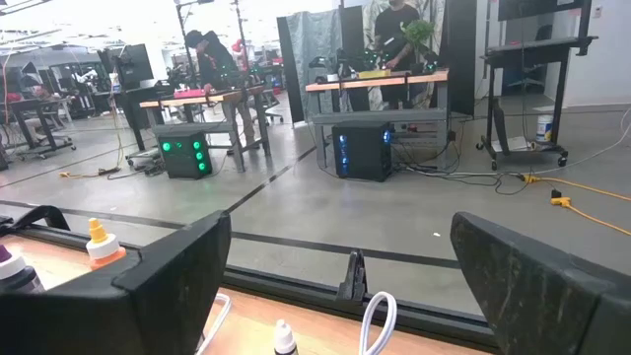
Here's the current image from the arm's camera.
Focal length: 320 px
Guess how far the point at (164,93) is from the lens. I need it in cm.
313.9cm.
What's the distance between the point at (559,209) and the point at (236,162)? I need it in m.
I'd say 2.670m.
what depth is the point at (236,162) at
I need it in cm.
That's 323.2cm.
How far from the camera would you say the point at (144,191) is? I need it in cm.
That's 295.2cm.
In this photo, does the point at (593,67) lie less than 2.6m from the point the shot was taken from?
No.
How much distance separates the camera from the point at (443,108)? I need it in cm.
Somewhere near 275.7cm.
